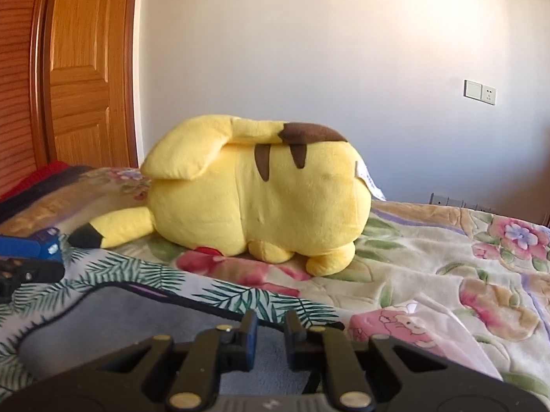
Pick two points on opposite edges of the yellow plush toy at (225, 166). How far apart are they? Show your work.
Real size ≈ 21.5 cm
Opposite edges: (216, 249), (232, 116)
Size in the image = √((232 - 216)² + (249 - 116)²) = 134 px
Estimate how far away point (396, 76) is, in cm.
106.7
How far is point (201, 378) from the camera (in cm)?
6.4
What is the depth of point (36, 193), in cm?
58.2
